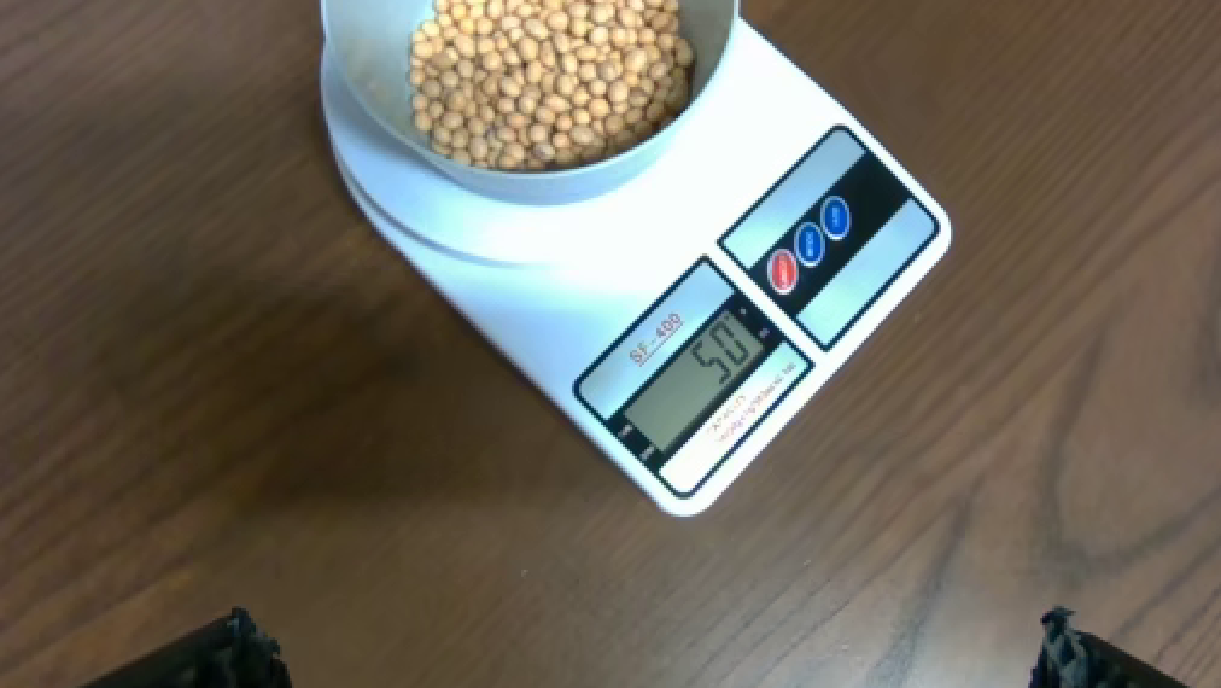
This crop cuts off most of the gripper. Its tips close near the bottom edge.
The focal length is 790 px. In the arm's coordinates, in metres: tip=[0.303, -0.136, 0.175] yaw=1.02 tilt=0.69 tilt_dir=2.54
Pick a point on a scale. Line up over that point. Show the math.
Scale: at (681, 298)
Where the gripper would land: (638, 612)
Gap right in the picture ≈ 0.013 m
Gap up in the picture ≈ 0.107 m
Picture right, in the arm's axes = (cos(yaw), sin(yaw)) = (cos(1.02), sin(1.02)) = (0.523, 0.852)
Picture up, in the arm's axes = (-sin(yaw), cos(yaw)) = (-0.852, 0.523)
Move = gap right × picture right + gap up × picture up = 0.013 × (0.523, 0.852) + 0.107 × (-0.852, 0.523) = (-0.084, 0.067) m
Target = tip + move = (0.303, -0.136) + (-0.084, 0.067) = (0.219, -0.069) m
Distance to move = √((-0.084)² + 0.067²) = 0.107 m
Lined up before moving (within 0.02 m)? 0.107 ≥ 0.02, so no
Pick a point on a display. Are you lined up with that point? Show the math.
Display: at (708, 370)
Where the gripper would land: (638, 612)
Gap right in the picture ≈ 0.022 m
Gap up in the picture ≈ 0.082 m
Picture right, in the arm's axes = (cos(yaw), sin(yaw)) = (cos(1.02), sin(1.02)) = (0.523, 0.852)
Picture up, in the arm's axes = (-sin(yaw), cos(yaw)) = (-0.852, 0.523)
Move = gap right × picture right + gap up × picture up = 0.022 × (0.523, 0.852) + 0.082 × (-0.852, 0.523) = (-0.058, 0.062) m
Target = tip + move = (0.303, -0.136) + (-0.058, 0.062) = (0.245, -0.074) m
Distance to move = √((-0.058)² + 0.062²) = 0.085 m
Lined up (within 0.02 m)? 0.085 ≥ 0.02, so no
